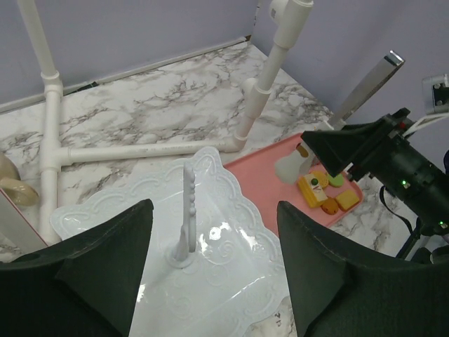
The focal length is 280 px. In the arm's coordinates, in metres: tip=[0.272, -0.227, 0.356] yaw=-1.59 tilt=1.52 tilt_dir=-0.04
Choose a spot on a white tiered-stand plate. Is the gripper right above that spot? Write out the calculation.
White tiered-stand plate: at (233, 286)
Spot straight below the gripper: (194, 257)
Offset right in the picture ≈ 0.030 m
Offset up in the picture ≈ -0.019 m
Picture right, in the arm's axes = (cos(yaw), sin(yaw)) = (cos(-1.59), sin(-1.59)) = (-0.019, -1.000)
Picture up, in the arm's axes = (-sin(yaw), cos(yaw)) = (1.000, -0.019)
Move = offset right * picture right + offset up * picture up = 0.030 * (-0.019, -1.000) + (-0.019) * (1.000, -0.019) = (-0.020, -0.030) m
Goal = tip + move = (0.272, -0.227) + (-0.020, -0.030) = (0.252, -0.257) m
Distance to move = sqrt((-0.020)^2 + (-0.030)^2) = 0.036 m
Lined up (within 0.02 m)? 0.036 >= 0.02, so no
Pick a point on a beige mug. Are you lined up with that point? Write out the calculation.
Beige mug: at (22, 194)
Spot straight below the gripper: (194, 257)
Offset right in the picture ≈ -0.237 m
Offset up in the picture ≈ 0.138 m
Picture right, in the arm's axes = (cos(yaw), sin(yaw)) = (cos(-1.59), sin(-1.59)) = (-0.019, -1.000)
Picture up, in the arm's axes = (-sin(yaw), cos(yaw)) = (1.000, -0.019)
Move = offset right * picture right + offset up * picture up = -0.237 * (-0.019, -1.000) + 0.138 * (1.000, -0.019) = (0.143, 0.234) m
Goal = tip + move = (0.272, -0.227) + (0.143, 0.234) = (0.415, 0.007) m
Distance to move = sqrt(0.143^2 + 0.234^2) = 0.274 m
Lined up (within 0.02 m)? 0.274 >= 0.02, so no
